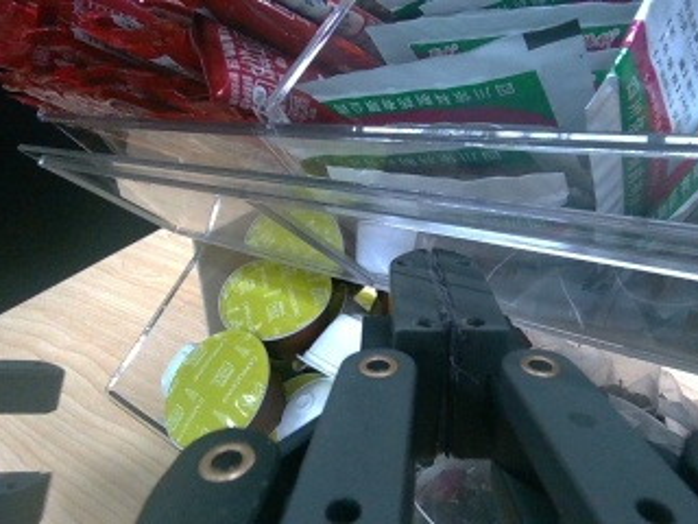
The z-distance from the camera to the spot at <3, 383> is 231 millimetres.
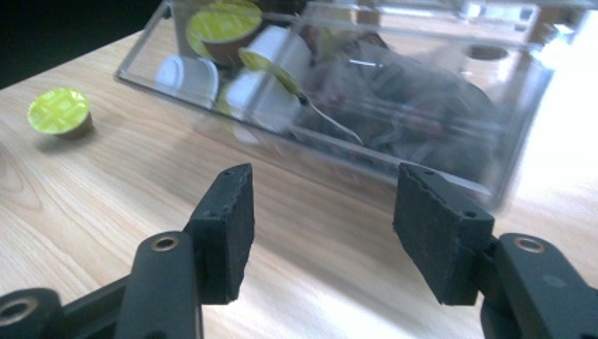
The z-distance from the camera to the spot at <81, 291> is 192 millimetres.
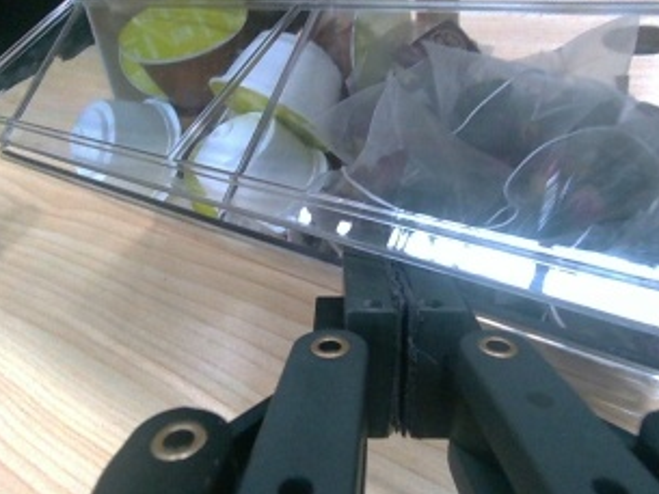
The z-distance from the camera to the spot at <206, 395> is 188 millimetres.
